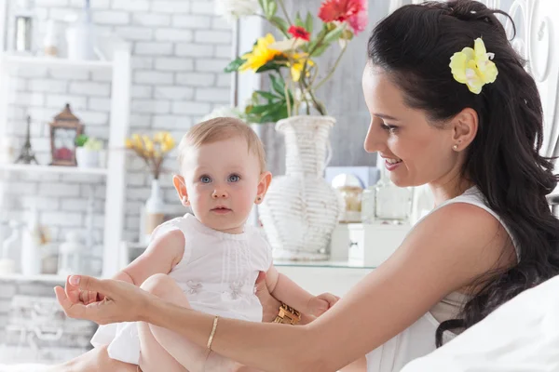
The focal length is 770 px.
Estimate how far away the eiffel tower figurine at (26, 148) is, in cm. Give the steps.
Edges: (28, 115), (36, 164)
Real size ~ 33.8 cm
Apparent size = sqrt((36 - 28)**2 + (164 - 115)**2) = 50 px
Depth = focal length * real size / apparent size = 770 * 33.8 / 50 = 520.5 cm
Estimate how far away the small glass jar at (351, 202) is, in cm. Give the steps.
Edges: (351, 186), (351, 222)
Real size ~ 14.4 cm
Apparent size = 222 - 186 = 36 px
Depth = focal length * real size / apparent size = 770 * 14.4 / 36 = 308.0 cm
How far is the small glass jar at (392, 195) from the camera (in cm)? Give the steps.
Edges: (383, 166), (379, 220)
Real size ~ 18.9 cm
Apparent size = sqrt((383 - 379)**2 + (220 - 166)**2) = 54 px
Depth = focal length * real size / apparent size = 770 * 18.9 / 54 = 269.5 cm
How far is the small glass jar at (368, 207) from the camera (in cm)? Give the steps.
Edges: (369, 186), (368, 222)
Real size ~ 13.6 cm
Apparent size = sqrt((369 - 368)**2 + (222 - 186)**2) = 36 px
Depth = focal length * real size / apparent size = 770 * 13.6 / 36 = 290.9 cm
